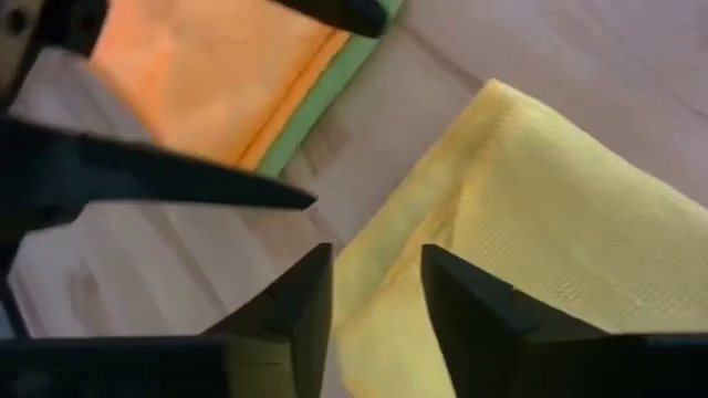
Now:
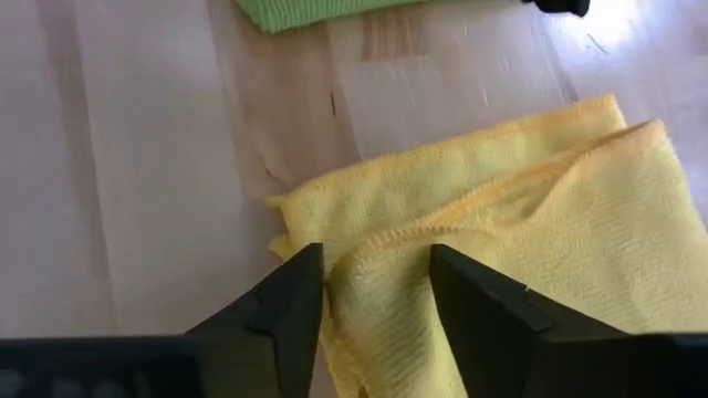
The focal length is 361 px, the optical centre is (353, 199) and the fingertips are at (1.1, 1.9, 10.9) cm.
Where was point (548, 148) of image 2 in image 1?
[464, 156]
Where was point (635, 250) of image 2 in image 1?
[561, 226]
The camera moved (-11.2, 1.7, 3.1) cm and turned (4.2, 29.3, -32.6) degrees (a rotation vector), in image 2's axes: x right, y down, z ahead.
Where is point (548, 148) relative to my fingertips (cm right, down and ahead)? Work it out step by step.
Match in image 1: (464, 156)
Lens distortion: small
Corrected for the turn = (464, 156) rotated by (-4.2, -29.3, 32.6) degrees = (283, 196)
Disparity in x = 283 − 548 = -265 px
Pixels from centre = 283 − 353 = -70 px
Depth = (focal length × move right − pixels from centre × move ahead) / disparity = (361 × (-11.2) − (-70) × 3.1) / (-265) = (-4043.2 − (-217)) / (-265) = -3826.2 / (-265) = 14.4 cm
Right of the camera = (x − centre x) × depth / focal length = (548 − 353) × 14.4 / 361 = 7.8 cm
Down from the camera = (y − centre y) × depth / focal length = (148 − 199) × 14.4 / 361 = -2.0 cm
Offset = (right, down, depth) − fingertips = (7.8, -2.0, 14.4) − (1.1, 1.9, 10.9) = (6.7, -3.9, 3.5) cm
Would the fingertips close on that exact spot? no
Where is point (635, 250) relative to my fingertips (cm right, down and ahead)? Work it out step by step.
Match in image 1: (561, 226)
Lens distortion: small
Corrected for the turn = (561, 226) rotated by (-4.2, -29.3, 32.6) degrees = (319, 296)
Disparity in x = 319 − 635 = -316 px
Pixels from centre = 319 − 353 = -34 px
Depth = (focal length × move right − pixels from centre × move ahead) / disparity = (361 × (-11.2) − (-34) × 3.1) / (-316) = (-4043.2 − (-105.4)) / (-316) = -3937.8 / (-316) = 12.5 cm
Right of the camera = (x − centre x) × depth / focal length = (635 − 353) × 12.5 / 361 = 9.8 cm
Down from the camera = (y − centre y) × depth / focal length = (250 − 199) × 12.5 / 361 = 1.8 cm
Offset = (right, down, depth) − fingertips = (9.8, 1.8, 12.5) − (1.1, 1.9, 10.9) = (8.7, -0.1, 1.6) cm
Would the fingertips close on that exact spot? no
